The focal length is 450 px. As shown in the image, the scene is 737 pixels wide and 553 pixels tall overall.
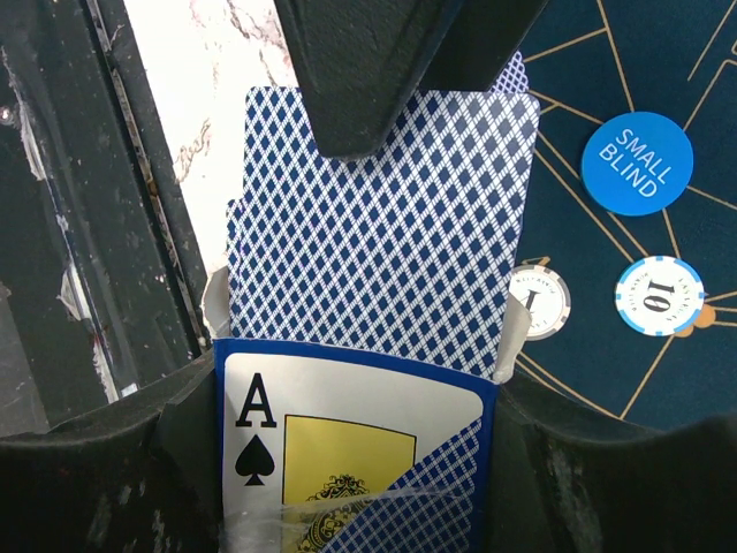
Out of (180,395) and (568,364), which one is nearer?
(180,395)

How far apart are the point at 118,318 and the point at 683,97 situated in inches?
13.77

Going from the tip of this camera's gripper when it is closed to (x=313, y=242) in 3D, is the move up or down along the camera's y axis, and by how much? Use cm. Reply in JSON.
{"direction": "up", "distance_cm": 2.8}

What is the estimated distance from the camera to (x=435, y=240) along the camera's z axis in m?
0.092

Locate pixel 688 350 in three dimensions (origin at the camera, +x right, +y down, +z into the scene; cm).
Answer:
(15.8, 3.6, 22.4)

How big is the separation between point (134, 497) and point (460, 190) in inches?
3.04

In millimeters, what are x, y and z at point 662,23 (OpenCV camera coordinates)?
(141, -124, 217)

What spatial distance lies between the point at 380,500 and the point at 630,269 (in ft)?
0.612

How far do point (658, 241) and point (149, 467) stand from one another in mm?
239

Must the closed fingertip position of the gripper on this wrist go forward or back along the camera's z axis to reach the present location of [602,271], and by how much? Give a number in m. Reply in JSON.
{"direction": "forward", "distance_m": 0.080}

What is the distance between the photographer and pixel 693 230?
0.220m

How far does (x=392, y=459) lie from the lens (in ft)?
0.329

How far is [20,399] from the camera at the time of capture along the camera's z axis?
315mm

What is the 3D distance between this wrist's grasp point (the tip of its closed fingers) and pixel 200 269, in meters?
0.172

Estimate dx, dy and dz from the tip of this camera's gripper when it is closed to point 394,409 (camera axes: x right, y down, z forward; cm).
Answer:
(1.1, 0.9, -5.0)

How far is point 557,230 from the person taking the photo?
0.764 feet

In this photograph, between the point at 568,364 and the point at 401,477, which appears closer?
the point at 401,477

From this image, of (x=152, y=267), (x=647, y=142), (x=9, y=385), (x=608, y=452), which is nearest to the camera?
(x=608, y=452)

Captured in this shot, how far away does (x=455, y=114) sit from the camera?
8.5cm

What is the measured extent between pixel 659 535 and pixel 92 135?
34.9 centimetres

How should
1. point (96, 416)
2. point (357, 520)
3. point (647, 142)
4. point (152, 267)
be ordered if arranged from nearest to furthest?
point (96, 416), point (357, 520), point (647, 142), point (152, 267)

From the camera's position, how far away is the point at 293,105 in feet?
0.307

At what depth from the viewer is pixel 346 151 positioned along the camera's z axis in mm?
83

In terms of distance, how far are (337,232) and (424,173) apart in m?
0.022

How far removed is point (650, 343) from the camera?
0.227m

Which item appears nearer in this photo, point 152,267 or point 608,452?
point 608,452

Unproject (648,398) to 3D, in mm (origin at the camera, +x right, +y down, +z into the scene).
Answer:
(142, 61, 229)
